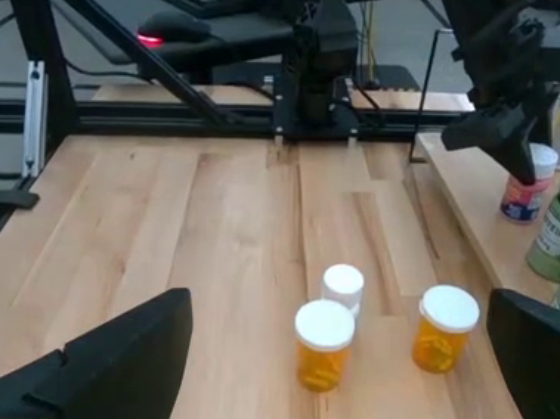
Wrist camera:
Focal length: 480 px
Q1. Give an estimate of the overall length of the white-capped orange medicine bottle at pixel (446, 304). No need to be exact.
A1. 75 mm

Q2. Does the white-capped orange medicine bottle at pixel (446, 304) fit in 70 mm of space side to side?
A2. Yes

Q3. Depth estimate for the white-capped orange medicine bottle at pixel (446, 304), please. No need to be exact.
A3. 385 mm

